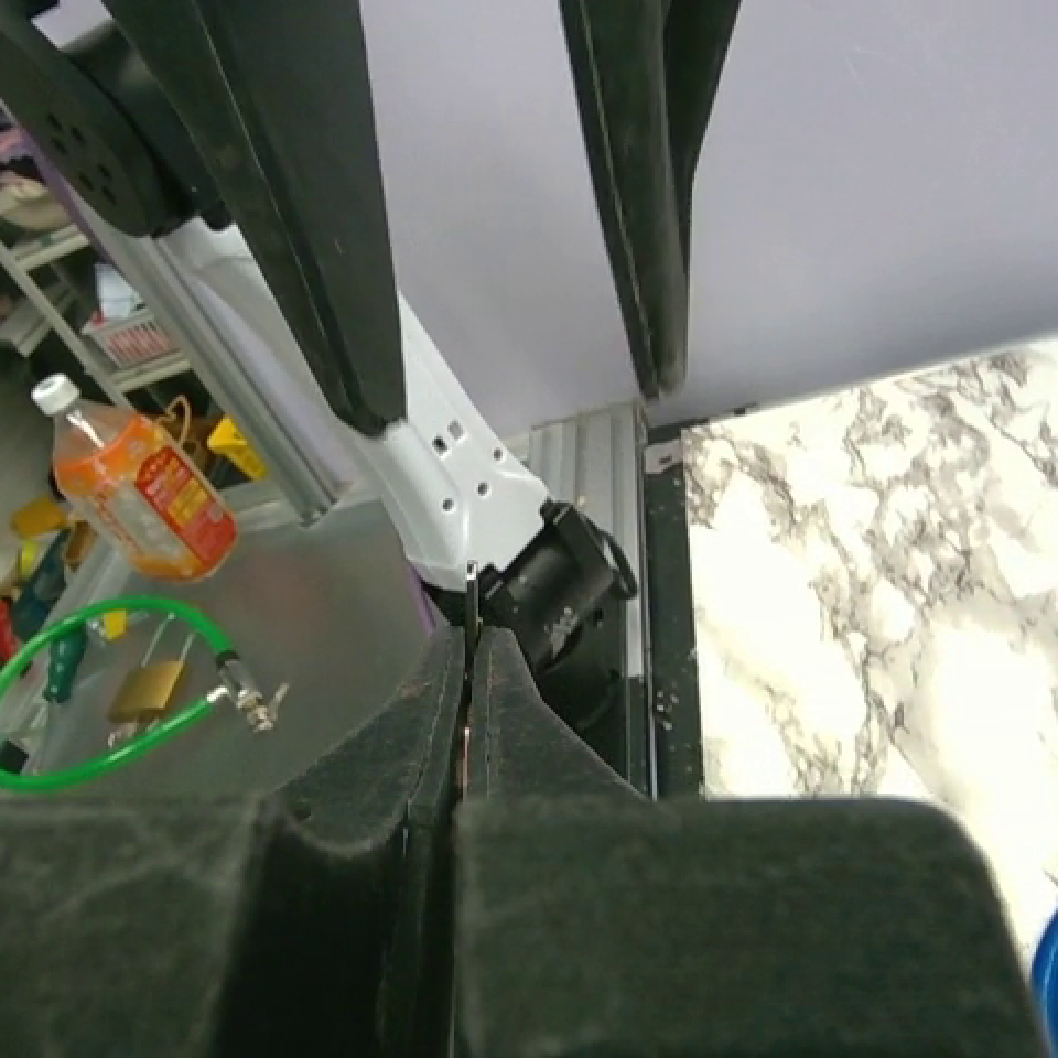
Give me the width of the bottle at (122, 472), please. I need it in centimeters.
Close to 10.1 cm.
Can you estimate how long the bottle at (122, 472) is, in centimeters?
20.4 cm, roughly.
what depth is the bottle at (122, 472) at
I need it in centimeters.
Estimated at 68.6 cm.
